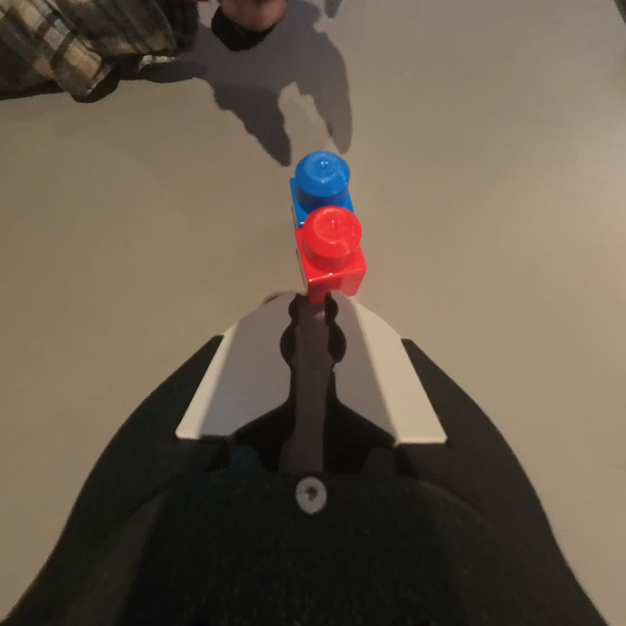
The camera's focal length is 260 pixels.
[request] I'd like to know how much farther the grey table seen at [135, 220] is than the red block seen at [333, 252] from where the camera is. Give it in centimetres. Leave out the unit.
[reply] 6.8
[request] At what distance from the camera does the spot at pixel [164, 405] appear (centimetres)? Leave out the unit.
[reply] 7.0
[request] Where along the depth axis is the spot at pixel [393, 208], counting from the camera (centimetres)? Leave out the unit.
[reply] 18.5
